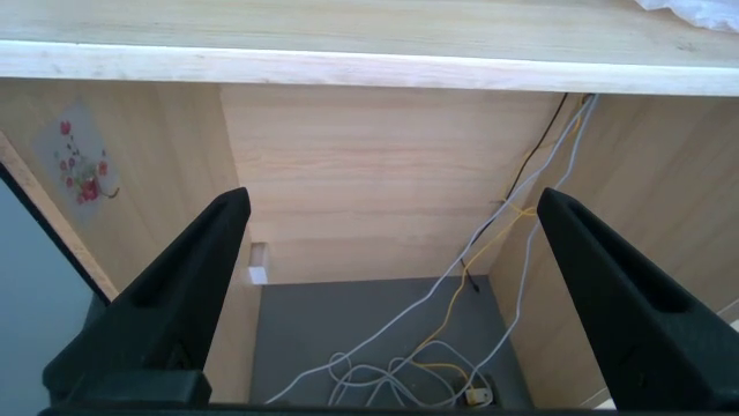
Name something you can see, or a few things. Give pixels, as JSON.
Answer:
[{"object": "cables", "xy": [450, 306]}]

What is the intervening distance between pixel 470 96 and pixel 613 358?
76.7 centimetres

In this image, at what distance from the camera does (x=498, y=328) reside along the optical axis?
1.153 m

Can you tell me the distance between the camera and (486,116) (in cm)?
82.5

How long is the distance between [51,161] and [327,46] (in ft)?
0.730

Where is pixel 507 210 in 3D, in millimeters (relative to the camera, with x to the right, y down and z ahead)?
(367, -34, 1043)

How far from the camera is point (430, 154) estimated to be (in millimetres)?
883

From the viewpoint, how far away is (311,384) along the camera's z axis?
40.13 inches

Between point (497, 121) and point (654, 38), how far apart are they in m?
0.623

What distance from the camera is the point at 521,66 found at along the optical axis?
199 millimetres

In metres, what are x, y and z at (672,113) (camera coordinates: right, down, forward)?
(0.487, -0.179, 0.627)

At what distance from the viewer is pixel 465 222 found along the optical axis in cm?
107.2

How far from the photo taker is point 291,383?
3.337ft

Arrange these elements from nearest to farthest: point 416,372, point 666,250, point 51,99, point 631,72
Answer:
1. point 631,72
2. point 51,99
3. point 666,250
4. point 416,372

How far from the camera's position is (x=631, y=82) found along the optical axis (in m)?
0.213

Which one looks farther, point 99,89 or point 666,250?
point 666,250

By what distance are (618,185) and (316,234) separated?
2.244 feet

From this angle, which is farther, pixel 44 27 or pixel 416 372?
pixel 416 372
